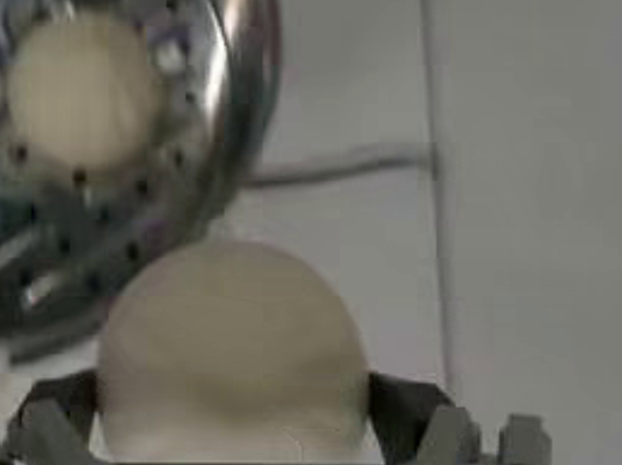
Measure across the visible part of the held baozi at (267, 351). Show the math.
True size ≈ 7.7 cm
Opposite edges: (100, 351), (365, 351)
Size in pixels = 365 - 100 = 265 px
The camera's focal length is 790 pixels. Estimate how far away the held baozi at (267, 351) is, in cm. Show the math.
Depth = focal length × true size / size in pixels = 790 × 7.7 / 265 = 23.0 cm
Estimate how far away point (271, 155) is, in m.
0.583
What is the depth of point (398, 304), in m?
0.566
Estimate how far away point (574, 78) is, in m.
0.649
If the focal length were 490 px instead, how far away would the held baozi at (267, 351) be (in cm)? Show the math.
Depth = focal length × true size / size in pixels = 490 × 7.7 / 265 = 14.2 cm
